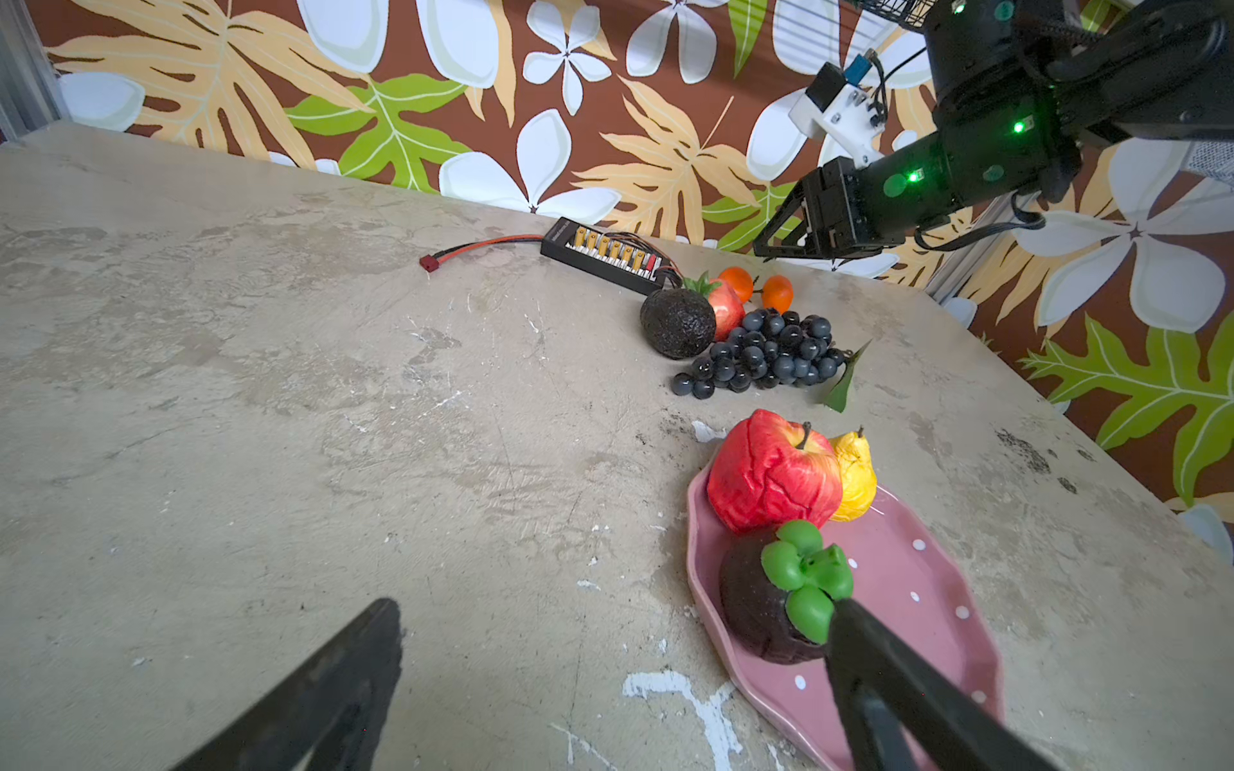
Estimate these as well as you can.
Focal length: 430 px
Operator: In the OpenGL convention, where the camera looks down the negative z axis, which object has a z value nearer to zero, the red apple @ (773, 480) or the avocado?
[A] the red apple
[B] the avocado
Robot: [A] the red apple
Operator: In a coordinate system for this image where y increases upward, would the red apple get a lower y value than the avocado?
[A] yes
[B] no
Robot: [A] yes
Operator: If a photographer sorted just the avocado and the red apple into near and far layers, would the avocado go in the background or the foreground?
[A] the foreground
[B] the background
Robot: [B] the background
